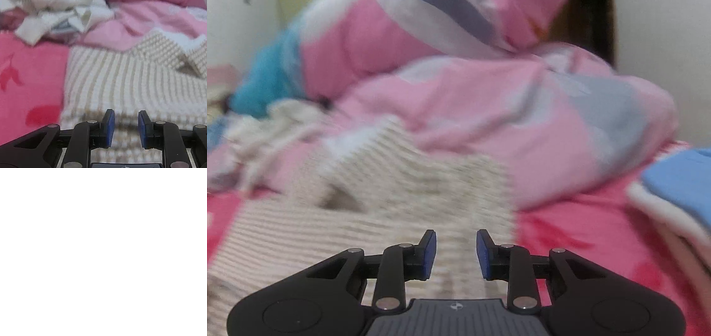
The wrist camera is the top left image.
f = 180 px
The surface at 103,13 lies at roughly seventeen inches from the camera.
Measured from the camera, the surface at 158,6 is twenty inches away.
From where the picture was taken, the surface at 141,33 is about eighteen inches away.
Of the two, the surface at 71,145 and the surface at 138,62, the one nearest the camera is the surface at 71,145.
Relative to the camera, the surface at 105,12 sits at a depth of seventeen inches.
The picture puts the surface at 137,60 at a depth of thirteen inches.
